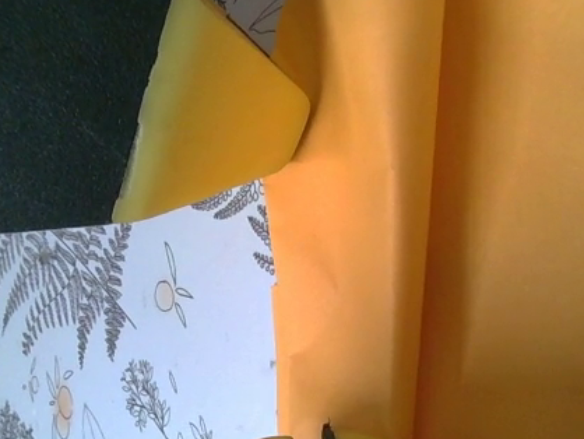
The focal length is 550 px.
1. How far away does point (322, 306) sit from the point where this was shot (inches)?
3.8 inches
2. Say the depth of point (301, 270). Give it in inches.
4.0 inches
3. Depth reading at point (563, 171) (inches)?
2.9 inches
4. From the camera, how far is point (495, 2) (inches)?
3.2 inches
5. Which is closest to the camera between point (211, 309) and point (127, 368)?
point (211, 309)
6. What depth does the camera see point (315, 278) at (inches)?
3.9 inches
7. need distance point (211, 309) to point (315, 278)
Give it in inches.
1.4 inches
